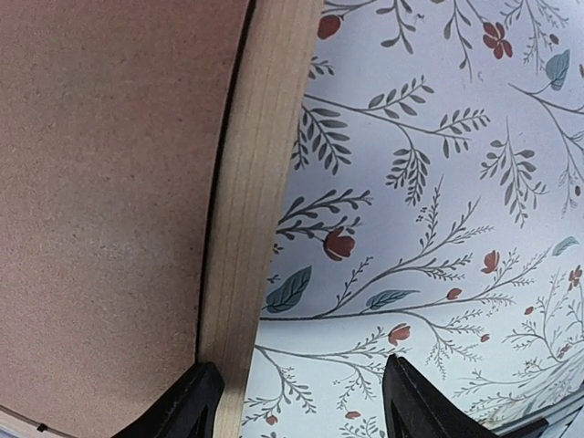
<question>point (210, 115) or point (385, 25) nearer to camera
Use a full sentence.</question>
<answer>Looking at point (210, 115) and point (385, 25), the camera sits closer to point (210, 115).</answer>
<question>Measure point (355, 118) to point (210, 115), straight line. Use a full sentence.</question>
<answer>Point (355, 118) and point (210, 115) are 2.1 in apart.</answer>
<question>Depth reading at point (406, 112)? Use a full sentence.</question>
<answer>Point (406, 112) has a depth from the camera of 4.2 in.</answer>
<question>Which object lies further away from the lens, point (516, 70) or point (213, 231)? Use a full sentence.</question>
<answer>Of point (516, 70) and point (213, 231), the one with the larger depth is point (516, 70).</answer>
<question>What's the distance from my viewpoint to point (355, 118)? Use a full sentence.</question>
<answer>The distance between the lens and point (355, 118) is 4.1 in.</answer>
